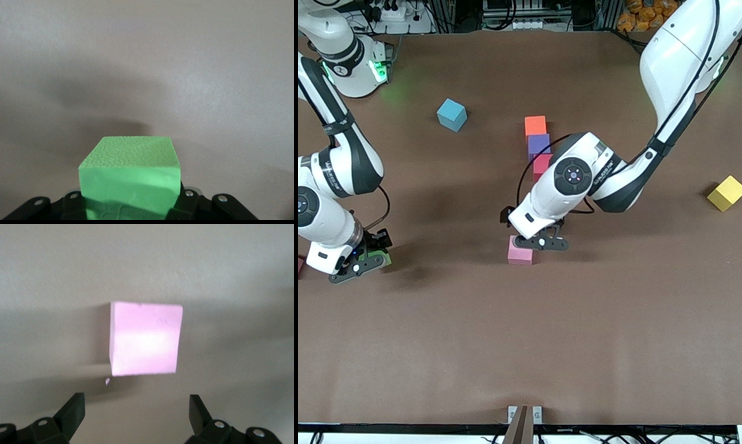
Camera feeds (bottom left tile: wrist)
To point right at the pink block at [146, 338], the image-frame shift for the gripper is up.
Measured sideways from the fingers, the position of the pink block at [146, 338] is 8 millimetres right.
